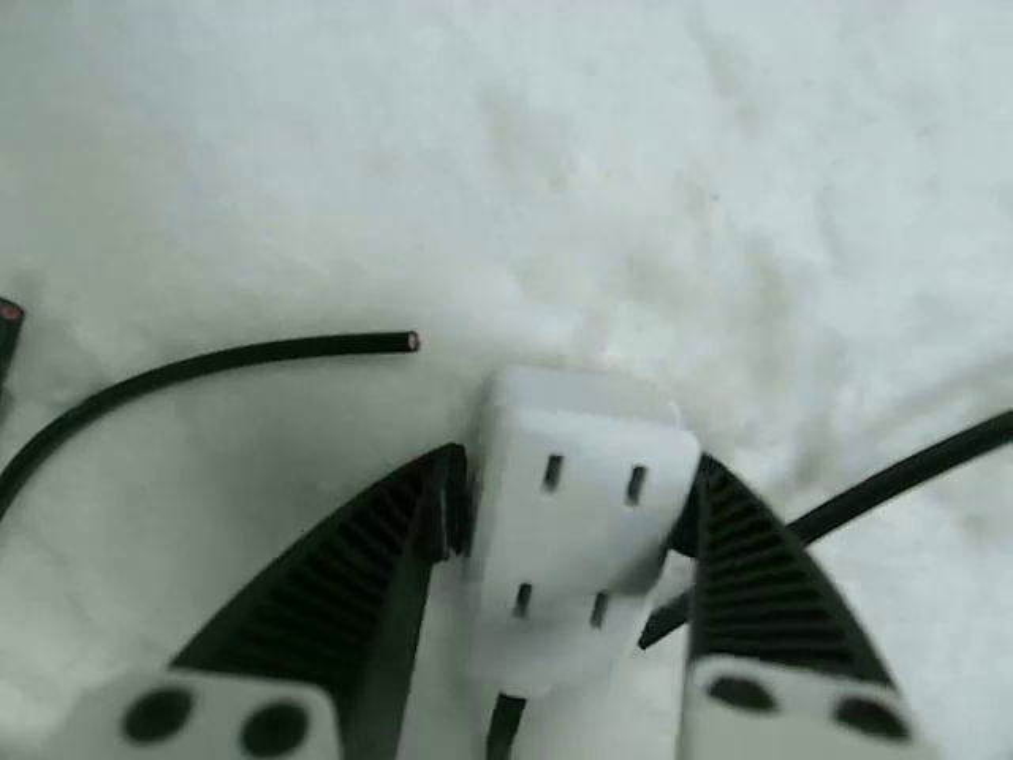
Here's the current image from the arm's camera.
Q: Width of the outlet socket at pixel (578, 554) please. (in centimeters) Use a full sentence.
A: The outlet socket at pixel (578, 554) measures 3.1 cm across.
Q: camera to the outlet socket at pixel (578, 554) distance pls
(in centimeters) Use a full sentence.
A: The depth of the outlet socket at pixel (578, 554) is 11.7 cm.
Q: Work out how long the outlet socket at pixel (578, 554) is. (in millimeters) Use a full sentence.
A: The true length of the outlet socket at pixel (578, 554), not its pixel size, is 58 mm.
